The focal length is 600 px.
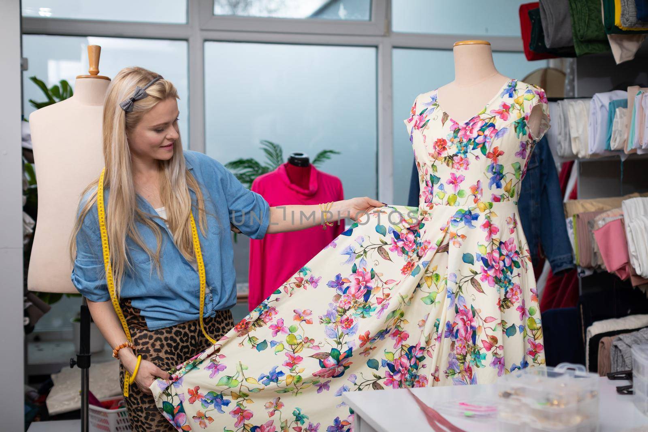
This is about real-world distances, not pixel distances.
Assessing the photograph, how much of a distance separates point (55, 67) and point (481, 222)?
3356 mm

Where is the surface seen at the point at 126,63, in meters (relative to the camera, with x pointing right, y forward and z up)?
(-1.35, 4.12, 1.04)

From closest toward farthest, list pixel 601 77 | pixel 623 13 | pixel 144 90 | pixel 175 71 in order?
pixel 144 90 < pixel 623 13 < pixel 601 77 < pixel 175 71

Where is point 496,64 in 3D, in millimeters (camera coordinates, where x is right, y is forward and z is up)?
(1325, 4629, 1159)

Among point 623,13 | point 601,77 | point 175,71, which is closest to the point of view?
point 623,13

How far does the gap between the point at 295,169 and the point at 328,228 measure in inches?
14.0

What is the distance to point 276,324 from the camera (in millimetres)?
1861

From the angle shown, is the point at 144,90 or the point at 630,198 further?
the point at 630,198

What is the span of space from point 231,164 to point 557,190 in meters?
2.20

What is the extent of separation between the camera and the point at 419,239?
1.95 m

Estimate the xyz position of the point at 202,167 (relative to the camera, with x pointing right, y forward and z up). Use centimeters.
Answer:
(-39, 194, 16)

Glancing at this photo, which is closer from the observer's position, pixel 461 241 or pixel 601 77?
pixel 461 241

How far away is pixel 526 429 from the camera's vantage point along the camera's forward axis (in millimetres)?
1057

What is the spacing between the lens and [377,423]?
3.97 ft

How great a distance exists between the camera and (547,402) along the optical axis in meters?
1.04

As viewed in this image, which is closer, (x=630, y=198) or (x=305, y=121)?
(x=630, y=198)

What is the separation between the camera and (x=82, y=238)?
175 cm

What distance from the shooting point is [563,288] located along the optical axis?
3.46 meters

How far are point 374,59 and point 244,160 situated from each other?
1236mm

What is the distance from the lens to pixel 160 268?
5.73ft

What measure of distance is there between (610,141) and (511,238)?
118 centimetres

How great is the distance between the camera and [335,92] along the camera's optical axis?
173 inches

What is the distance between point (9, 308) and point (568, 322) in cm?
271
